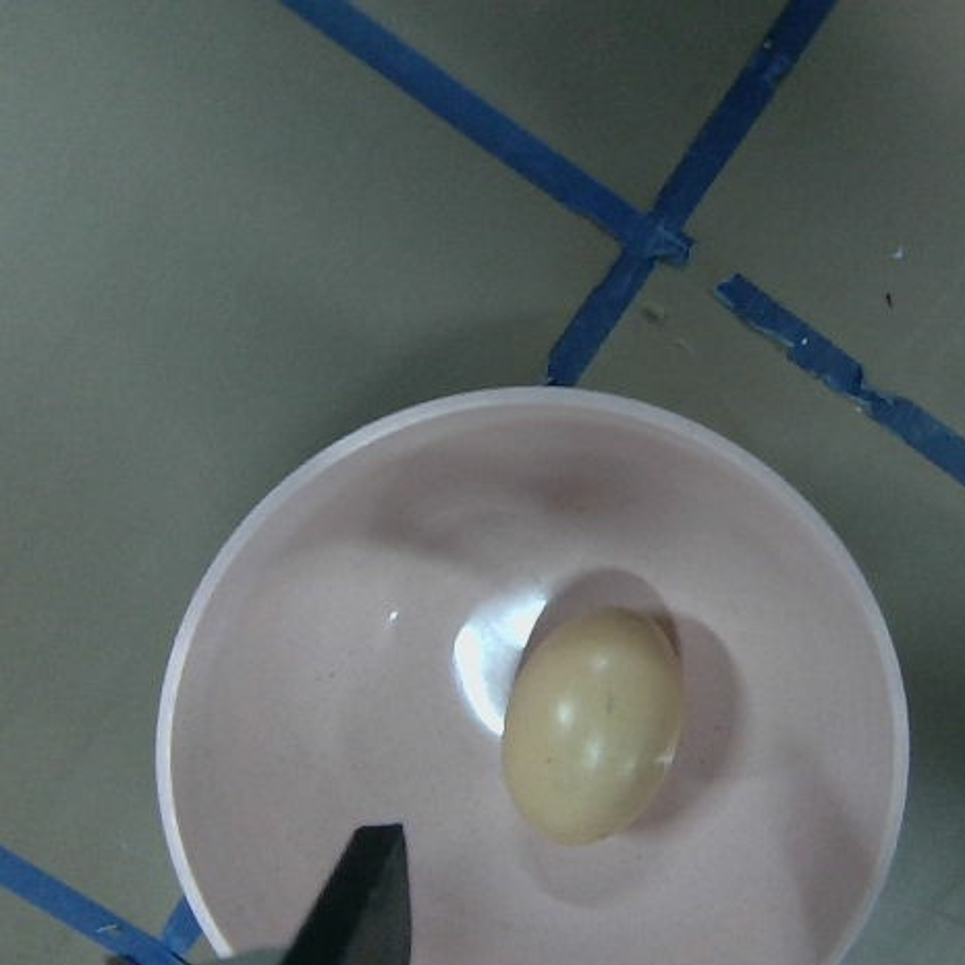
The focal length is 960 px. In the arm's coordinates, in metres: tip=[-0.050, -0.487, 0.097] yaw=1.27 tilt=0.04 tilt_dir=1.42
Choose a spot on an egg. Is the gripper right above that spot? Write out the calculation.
Egg: pixel (594, 721)
Spot straight below the gripper: (664, 726)
Error right in the picture ≈ -0.016 m
Error up in the picture ≈ 0.002 m
Picture right, in the arm's axes = (cos(yaw), sin(yaw)) = (cos(1.27), sin(1.27)) = (0.296, 0.955)
Picture up, in the arm's axes = (-sin(yaw), cos(yaw)) = (-0.955, 0.296)
Move = error right × picture right + error up × picture up = -0.016 × (0.296, 0.955) + 0.002 × (-0.955, 0.296) = (-0.007, -0.015) m
New position = tip + move = (-0.050, -0.487) + (-0.007, -0.015) = (-0.057, -0.502) m
Distance to move = √((-0.007)² + (-0.015)²) = 0.017 m
Lined up (within 0.02 m)? 0.017 < 0.02, so yes
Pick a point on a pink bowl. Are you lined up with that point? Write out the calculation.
Pink bowl: pixel (357, 627)
Spot straight below the gripper: (664, 726)
Error right in the picture ≈ -0.073 m
Error up in the picture ≈ 0.020 m
Picture right, in the arm's axes = (cos(yaw), sin(yaw)) = (cos(1.27), sin(1.27)) = (0.296, 0.955)
Picture up, in the arm's axes = (-sin(yaw), cos(yaw)) = (-0.955, 0.296)
Move = error right × picture right + error up × picture up = -0.073 × (0.296, 0.955) + 0.020 × (-0.955, 0.296) = (-0.041, -0.064) m
New position = tip + move = (-0.050, -0.487) + (-0.041, -0.064) = (-0.091, -0.551) m
Distance to move = √((-0.041)² + (-0.064)²) = 0.076 m
Lined up (within 0.02 m)? 0.076 ≥ 0.02, so no
